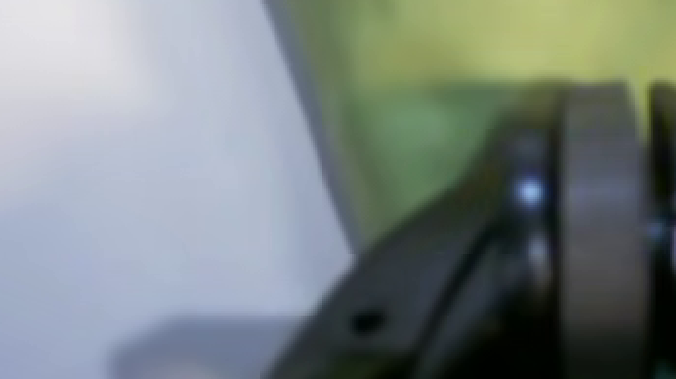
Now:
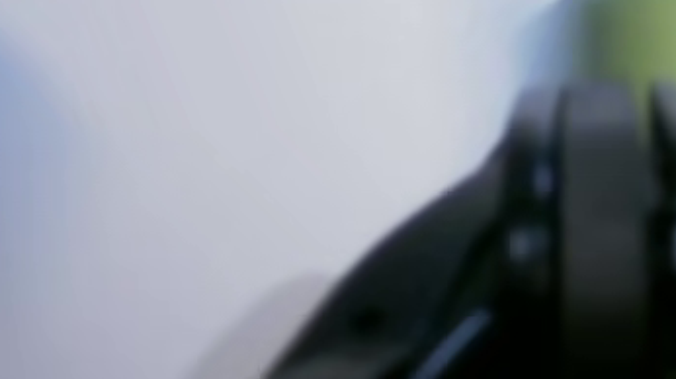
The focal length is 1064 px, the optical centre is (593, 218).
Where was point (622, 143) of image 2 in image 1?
on the gripper
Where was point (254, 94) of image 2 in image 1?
out of view
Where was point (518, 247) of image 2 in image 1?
on the gripper
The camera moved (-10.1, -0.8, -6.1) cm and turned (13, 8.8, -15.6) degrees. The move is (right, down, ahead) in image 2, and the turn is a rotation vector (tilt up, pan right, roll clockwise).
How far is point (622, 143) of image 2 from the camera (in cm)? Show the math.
Match in image 1: it moves with the camera, so can't triangulate
Depth ≈ 10.8 cm
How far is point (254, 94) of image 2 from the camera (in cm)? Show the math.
Match in image 1: out of view, so can't triangulate
Depth ≈ 18.6 cm
